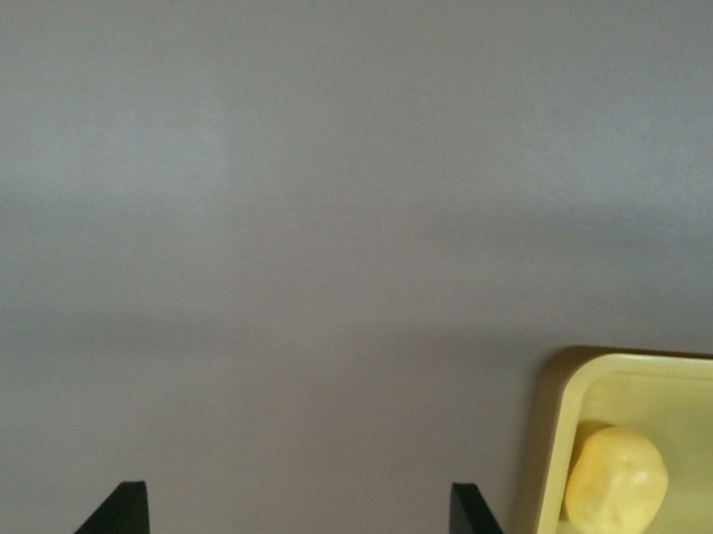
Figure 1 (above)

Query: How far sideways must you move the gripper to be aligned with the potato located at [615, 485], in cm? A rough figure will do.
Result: 21 centimetres to the right
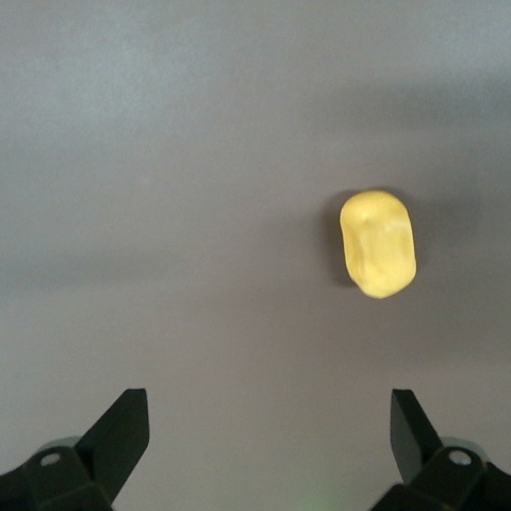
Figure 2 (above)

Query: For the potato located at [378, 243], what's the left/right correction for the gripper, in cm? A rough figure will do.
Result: 7 centimetres to the right
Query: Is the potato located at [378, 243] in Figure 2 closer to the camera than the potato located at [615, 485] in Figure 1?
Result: Yes
